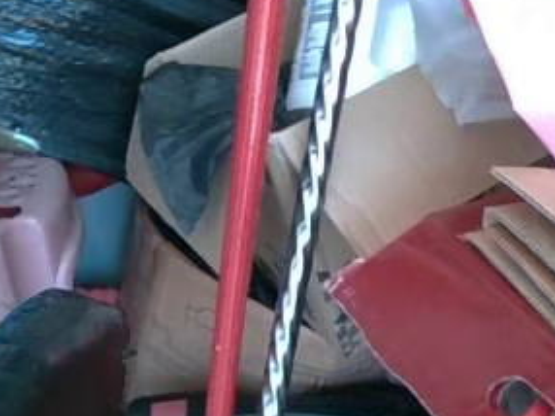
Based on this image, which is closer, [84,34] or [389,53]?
[389,53]

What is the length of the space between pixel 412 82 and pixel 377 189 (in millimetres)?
98

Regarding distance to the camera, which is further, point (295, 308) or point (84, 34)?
point (84, 34)

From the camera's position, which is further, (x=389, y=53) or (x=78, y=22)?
(x=78, y=22)

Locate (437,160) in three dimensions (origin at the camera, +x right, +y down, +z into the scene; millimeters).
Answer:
(123, -36, 599)

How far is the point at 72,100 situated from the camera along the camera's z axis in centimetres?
80.5

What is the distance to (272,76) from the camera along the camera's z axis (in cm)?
48.7

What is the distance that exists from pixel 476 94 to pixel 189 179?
23.6 cm

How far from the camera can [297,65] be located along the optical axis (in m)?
0.75

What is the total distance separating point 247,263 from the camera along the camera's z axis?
558 mm

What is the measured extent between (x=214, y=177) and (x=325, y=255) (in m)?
0.11

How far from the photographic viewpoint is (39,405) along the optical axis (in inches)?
2.84

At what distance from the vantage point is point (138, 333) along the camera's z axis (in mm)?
897

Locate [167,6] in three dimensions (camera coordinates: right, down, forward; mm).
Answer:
(-106, -196, 799)

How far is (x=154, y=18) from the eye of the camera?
0.80 metres

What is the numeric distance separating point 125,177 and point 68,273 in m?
0.13

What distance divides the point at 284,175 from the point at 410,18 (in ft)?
0.51

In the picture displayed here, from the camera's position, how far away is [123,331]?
0.318 feet

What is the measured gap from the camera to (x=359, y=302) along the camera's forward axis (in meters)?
0.44

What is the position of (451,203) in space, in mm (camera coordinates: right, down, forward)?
(131, -3, 585)

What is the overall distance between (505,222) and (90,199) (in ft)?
1.98
